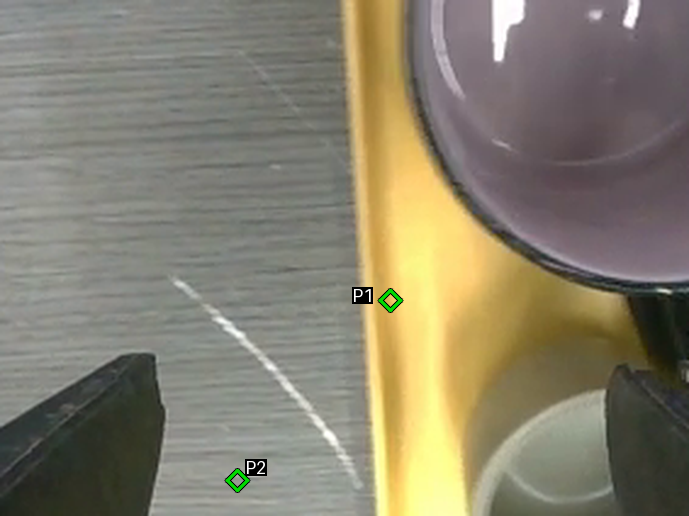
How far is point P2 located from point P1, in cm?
In the real scene, point P2 and point P1 are separated by 7.0 cm, point to point.

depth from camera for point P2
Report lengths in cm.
In camera coordinates, point P2 has a depth of 27.1 cm.

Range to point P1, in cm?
Looking through the camera, point P1 is about 25.2 cm away.

